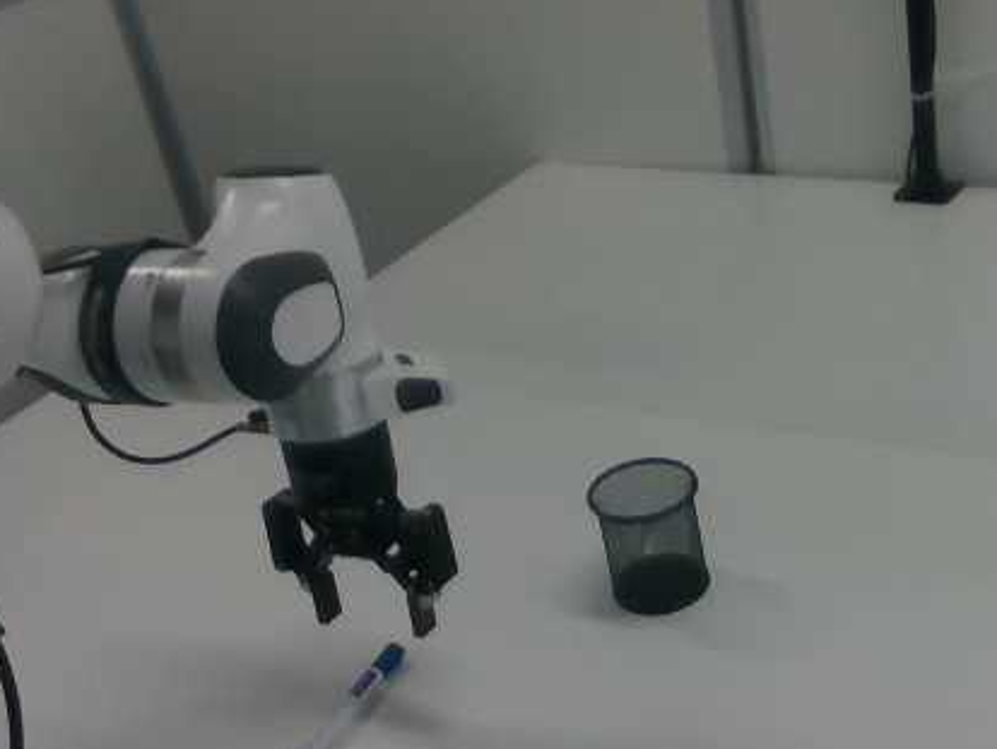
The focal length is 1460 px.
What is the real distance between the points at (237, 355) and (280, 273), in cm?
6.0
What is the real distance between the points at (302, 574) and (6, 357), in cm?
42.7
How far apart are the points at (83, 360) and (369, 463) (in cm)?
20.3
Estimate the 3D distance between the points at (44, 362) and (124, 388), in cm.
4.8
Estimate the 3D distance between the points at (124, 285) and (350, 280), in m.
0.145
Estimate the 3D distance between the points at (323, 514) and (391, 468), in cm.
6.5
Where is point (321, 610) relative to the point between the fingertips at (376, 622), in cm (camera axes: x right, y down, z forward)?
-4.3, -0.9, 0.3
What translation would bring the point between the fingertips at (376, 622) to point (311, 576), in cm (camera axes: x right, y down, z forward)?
-4.6, -3.6, -1.3
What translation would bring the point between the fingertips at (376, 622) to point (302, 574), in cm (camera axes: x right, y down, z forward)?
-5.3, -3.7, -1.2
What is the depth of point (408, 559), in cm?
108.0
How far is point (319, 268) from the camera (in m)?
0.934
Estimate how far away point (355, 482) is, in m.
1.026
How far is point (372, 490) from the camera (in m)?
1.035
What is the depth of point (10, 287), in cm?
68.4
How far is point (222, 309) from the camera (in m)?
0.869
